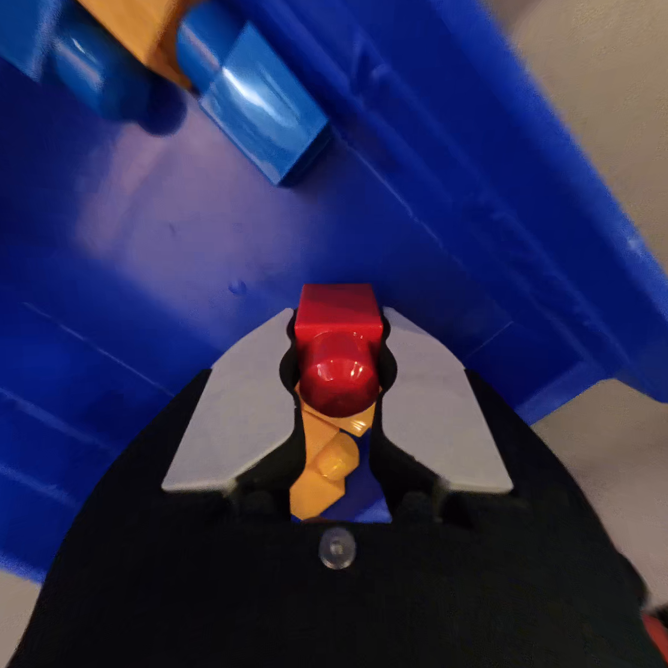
Operator: Camera distance of the spot at pixel (507, 314)?
A. 0.117m
B. 0.170m
Robot: B
Operator: How far is the spot at pixel (507, 314) from the spot at pixel (339, 144)?
A. 0.225m
B. 0.071m
C. 0.127m
Robot: C
Operator: How much farther from the camera is the spot at pixel (317, 512) than the spot at pixel (214, 141)?
A. 0.054m
B. 0.029m
C. 0.016m
Robot: A
Operator: The spot at pixel (343, 170) is how far from the spot at pixel (214, 141)?
A. 0.030m
B. 0.061m
C. 0.043m
Robot: B
Operator: closer to camera: the spot at pixel (339, 144) or the spot at pixel (65, 243)?
A. the spot at pixel (339, 144)
B. the spot at pixel (65, 243)
Robot: A
Operator: How far would I have to move to get from the spot at pixel (271, 248) to the spot at pixel (65, 243) in a straight line?
A. 0.110m
B. 0.051m
Robot: A
Operator: Depth of the spot at pixel (271, 248) from the viewer?
A. 0.017m
B. 0.035m
C. 0.162m
D. 0.076m
Robot: C
